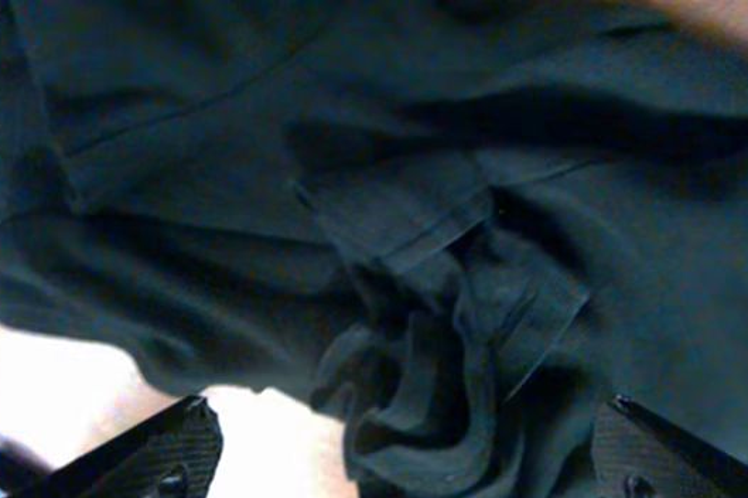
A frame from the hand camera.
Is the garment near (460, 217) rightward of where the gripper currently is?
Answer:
yep
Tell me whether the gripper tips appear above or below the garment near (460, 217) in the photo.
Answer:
Below.
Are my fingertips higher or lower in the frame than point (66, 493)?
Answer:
Higher.
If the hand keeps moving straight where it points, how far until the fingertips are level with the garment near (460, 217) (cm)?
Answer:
7.9 centimetres forward.
